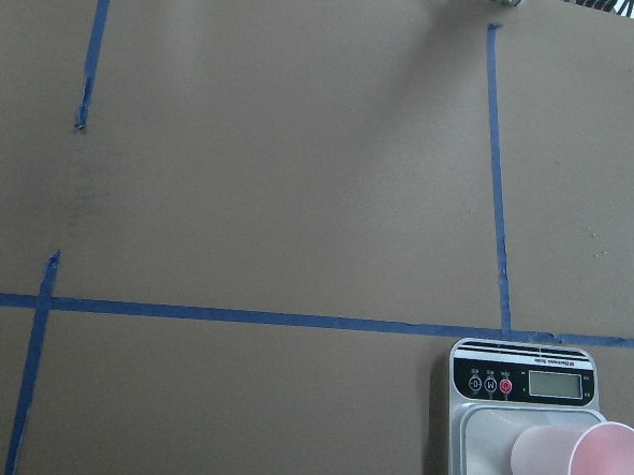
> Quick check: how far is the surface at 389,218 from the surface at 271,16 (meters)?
0.233 m
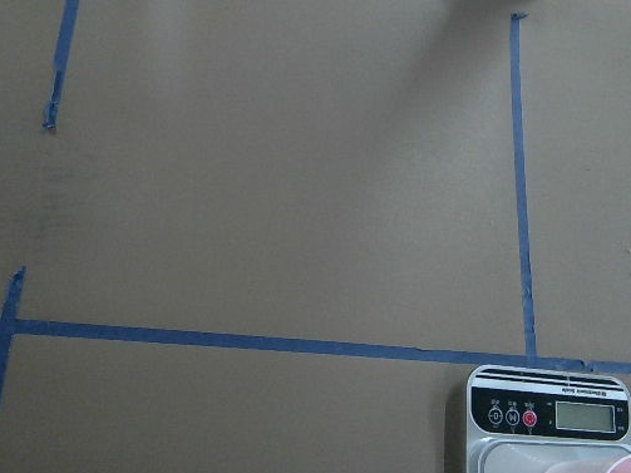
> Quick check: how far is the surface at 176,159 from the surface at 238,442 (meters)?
0.219 m
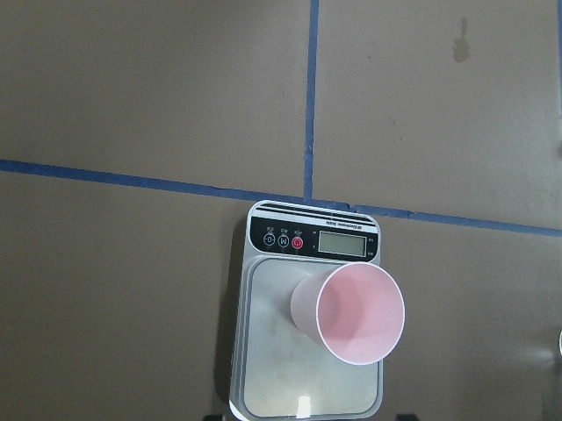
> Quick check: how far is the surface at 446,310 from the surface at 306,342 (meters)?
0.194 m
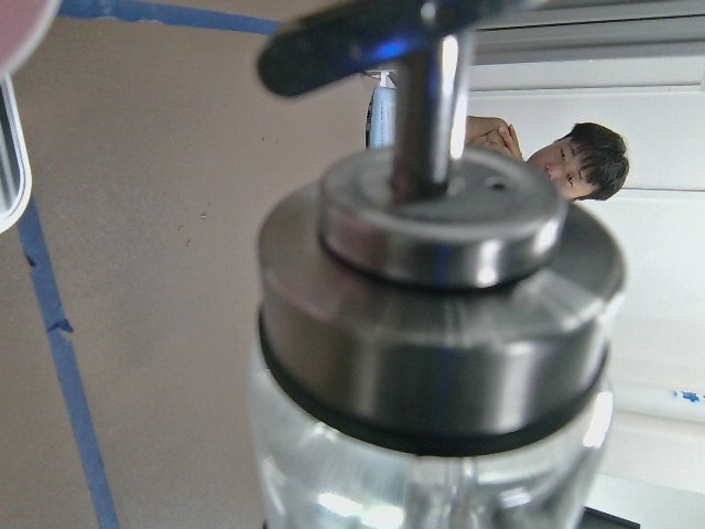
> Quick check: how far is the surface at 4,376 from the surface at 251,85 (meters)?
0.228 m
